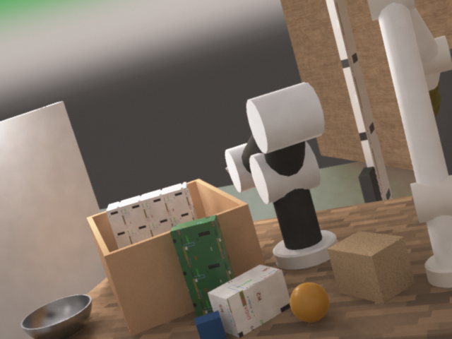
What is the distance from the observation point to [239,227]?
1314 mm

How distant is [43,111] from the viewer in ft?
6.013

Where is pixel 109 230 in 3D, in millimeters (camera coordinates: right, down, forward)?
(-290, 152, 1631)

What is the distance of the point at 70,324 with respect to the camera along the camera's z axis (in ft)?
4.336

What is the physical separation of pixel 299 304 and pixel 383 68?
412.5 cm

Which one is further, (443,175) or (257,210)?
(257,210)

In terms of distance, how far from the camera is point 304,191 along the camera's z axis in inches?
53.38

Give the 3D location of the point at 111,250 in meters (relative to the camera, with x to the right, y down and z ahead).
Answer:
(-0.286, 0.203, 1.638)

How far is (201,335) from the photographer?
44.48 inches

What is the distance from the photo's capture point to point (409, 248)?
1306 mm

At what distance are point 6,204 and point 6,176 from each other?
73mm

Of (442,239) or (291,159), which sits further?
(291,159)

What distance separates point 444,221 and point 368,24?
4.097 meters

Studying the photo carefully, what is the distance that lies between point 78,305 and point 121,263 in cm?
25.5

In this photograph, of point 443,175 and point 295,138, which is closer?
point 443,175

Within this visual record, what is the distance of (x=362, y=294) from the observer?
3.749ft

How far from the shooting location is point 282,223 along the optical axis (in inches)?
54.29
